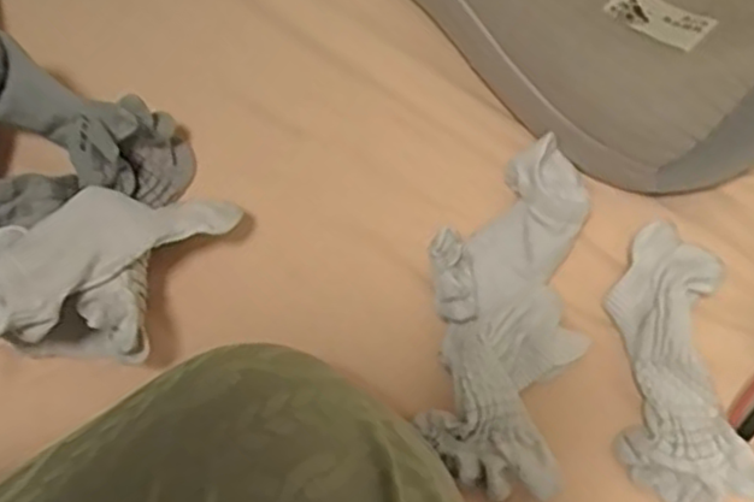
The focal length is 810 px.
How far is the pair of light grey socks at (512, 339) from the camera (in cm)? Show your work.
Edge pixels: (529, 146), (501, 501)
Actual size ≈ 22.8 cm
Size in pixels = sqrt((529 - 501)^2 + (501 - 146)^2) = 356 px
Depth = focal length * actual size / size in pixels = 810 * 22.8 / 356 = 51.9 cm
